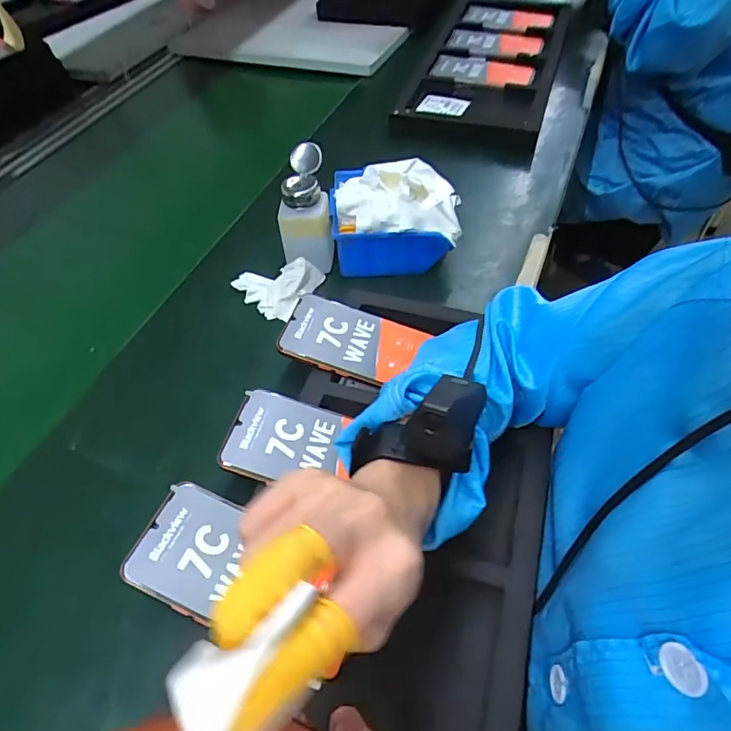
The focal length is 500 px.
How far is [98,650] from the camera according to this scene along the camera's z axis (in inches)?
13.92

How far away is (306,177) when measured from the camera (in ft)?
1.677

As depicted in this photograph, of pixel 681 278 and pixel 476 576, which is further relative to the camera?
pixel 476 576

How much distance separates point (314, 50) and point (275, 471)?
0.830 metres

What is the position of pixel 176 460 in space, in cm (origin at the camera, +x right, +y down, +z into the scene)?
(-17.2, 8.6, 45.2)

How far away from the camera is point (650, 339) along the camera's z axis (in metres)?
0.277

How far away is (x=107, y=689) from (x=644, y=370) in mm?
402

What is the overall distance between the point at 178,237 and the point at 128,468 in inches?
57.92

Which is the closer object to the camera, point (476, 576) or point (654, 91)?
point (476, 576)

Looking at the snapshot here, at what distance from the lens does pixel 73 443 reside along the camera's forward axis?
448 millimetres

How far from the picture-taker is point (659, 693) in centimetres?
21.1

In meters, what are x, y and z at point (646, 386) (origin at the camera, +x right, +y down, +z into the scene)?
(0.157, 0.011, 0.278)

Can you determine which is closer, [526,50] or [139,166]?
[526,50]

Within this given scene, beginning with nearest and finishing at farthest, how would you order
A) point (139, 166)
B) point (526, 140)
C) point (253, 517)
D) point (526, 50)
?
point (253, 517) → point (526, 140) → point (526, 50) → point (139, 166)

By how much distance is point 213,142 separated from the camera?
4.180ft

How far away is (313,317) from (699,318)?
0.309 meters

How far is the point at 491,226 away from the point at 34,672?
612mm

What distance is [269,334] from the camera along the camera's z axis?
52.6 cm

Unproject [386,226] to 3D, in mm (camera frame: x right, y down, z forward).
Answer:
(22, -142, 505)

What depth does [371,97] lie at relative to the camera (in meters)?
0.823

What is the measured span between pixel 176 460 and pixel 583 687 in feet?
1.167

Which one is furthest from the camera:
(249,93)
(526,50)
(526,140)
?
(249,93)

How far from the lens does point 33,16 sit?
108.6cm
